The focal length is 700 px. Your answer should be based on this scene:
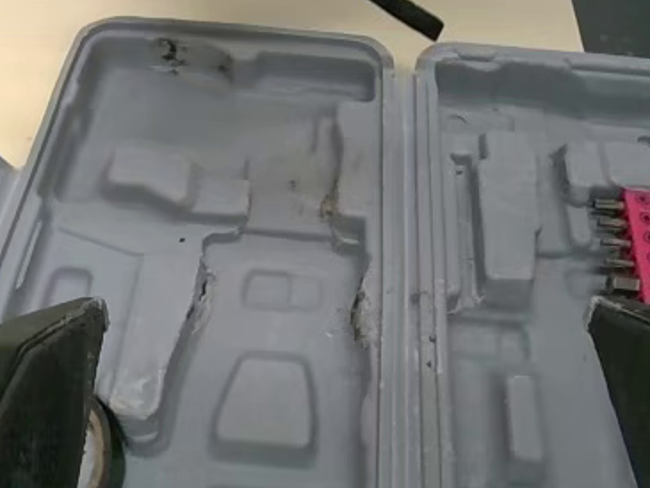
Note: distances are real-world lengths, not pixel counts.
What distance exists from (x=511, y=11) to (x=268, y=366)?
0.20 m

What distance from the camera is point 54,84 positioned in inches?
10.18

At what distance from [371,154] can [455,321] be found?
0.06 m

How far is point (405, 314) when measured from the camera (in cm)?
20.2

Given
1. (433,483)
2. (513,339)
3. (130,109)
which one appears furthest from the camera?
(130,109)

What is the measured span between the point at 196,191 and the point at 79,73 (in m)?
0.07

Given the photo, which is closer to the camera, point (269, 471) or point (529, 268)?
point (269, 471)

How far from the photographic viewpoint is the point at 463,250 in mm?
218

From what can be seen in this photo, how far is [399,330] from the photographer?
20.0 cm

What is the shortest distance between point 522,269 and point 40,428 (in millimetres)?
165

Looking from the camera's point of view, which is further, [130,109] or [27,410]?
[130,109]

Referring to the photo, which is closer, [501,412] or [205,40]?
[501,412]

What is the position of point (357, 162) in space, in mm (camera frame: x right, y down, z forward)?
(10, -27, 234)

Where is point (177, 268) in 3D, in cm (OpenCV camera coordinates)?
(-4.4, 0.7, 20.7)

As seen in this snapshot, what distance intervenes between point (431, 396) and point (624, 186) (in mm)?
102

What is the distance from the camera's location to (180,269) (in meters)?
0.21

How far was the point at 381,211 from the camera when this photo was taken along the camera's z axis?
8.78 inches

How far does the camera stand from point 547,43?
293 mm

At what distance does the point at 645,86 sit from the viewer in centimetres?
26.1

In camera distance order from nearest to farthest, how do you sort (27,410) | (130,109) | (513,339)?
(27,410)
(513,339)
(130,109)

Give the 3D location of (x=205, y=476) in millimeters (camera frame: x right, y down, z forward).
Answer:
(-31, 60, 178)

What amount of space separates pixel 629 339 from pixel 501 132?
161 mm

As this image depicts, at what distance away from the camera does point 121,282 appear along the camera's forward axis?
0.675ft
